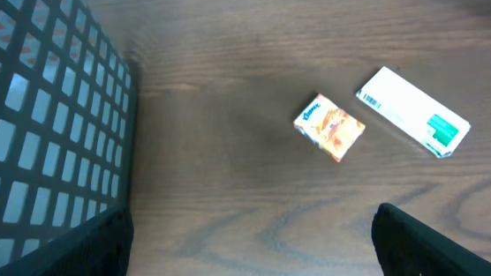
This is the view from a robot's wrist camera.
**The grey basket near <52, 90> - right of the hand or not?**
nope

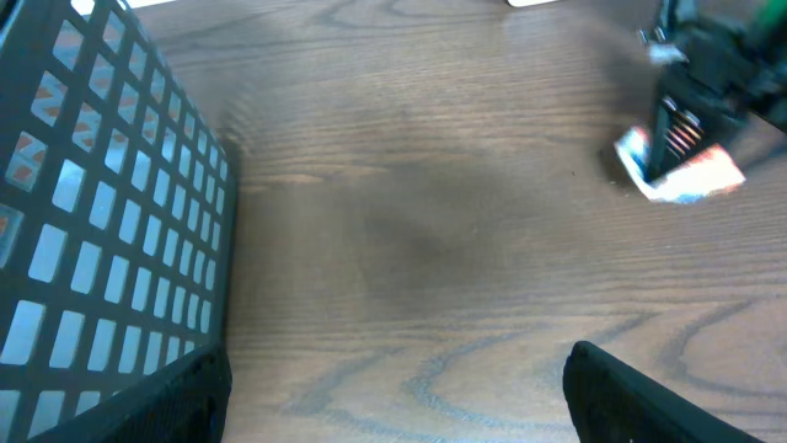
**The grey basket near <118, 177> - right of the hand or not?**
nope

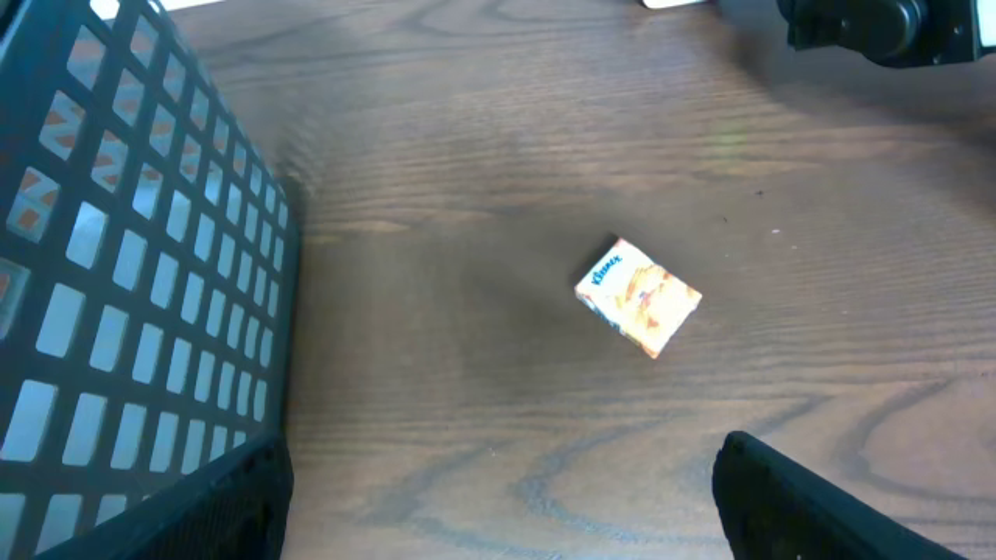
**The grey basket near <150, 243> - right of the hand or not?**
nope

